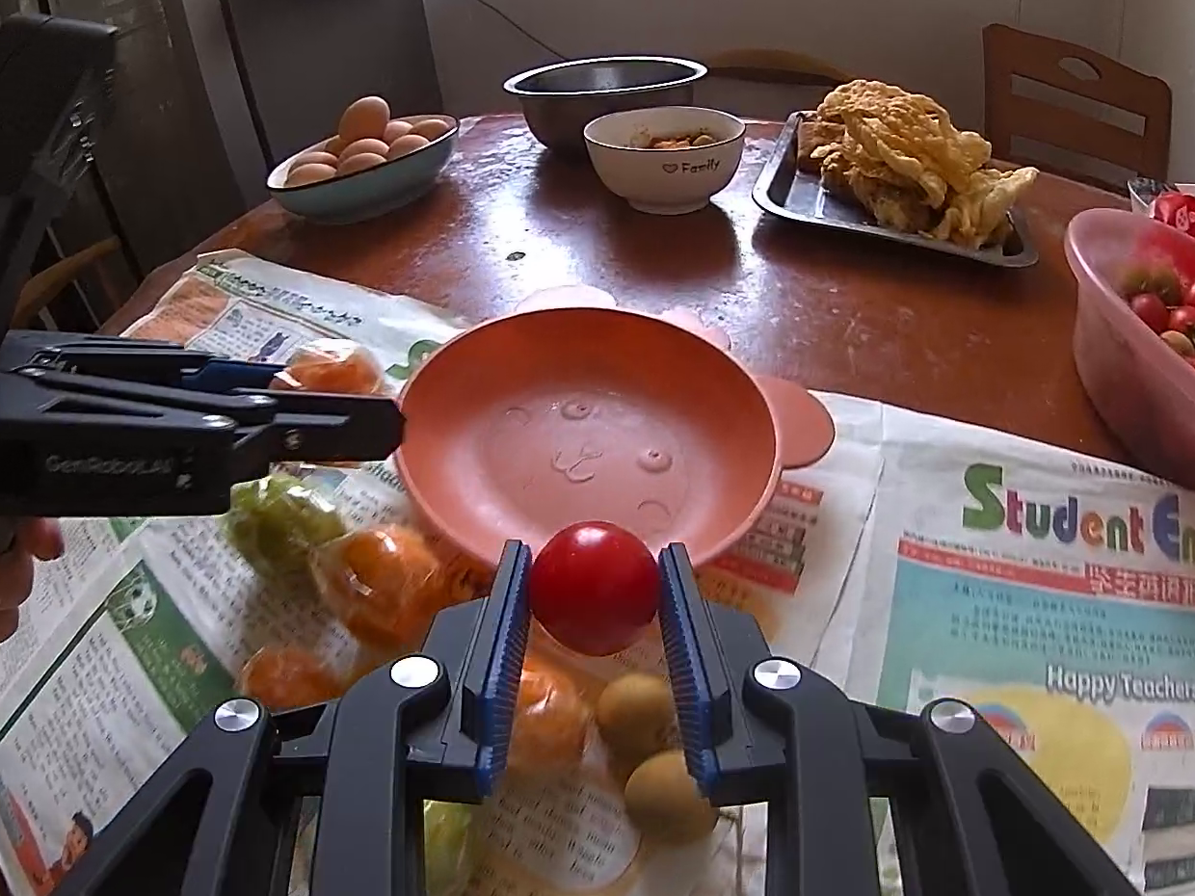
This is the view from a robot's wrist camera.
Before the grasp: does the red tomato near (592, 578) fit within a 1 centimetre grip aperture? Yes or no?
no
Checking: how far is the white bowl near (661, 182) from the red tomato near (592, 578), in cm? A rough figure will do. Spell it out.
thirty-two centimetres
